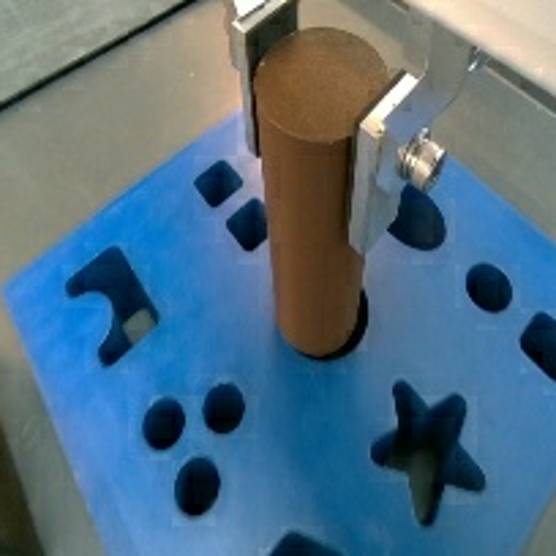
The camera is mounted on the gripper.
At what distance from the camera does point x=260, y=104 appear? Approximately 11.8 cm.
How much distance separates the camera from point x=273, y=361? Approximately 19.6 cm.
Find the distance between point x=263, y=69 and the camera. Approximately 12.4 cm.
Let me check the distance from point x=546, y=104 to point x=385, y=145. Approximately 30.6 cm.
please estimate depth for point x=546, y=104 Approximately 33.2 cm.
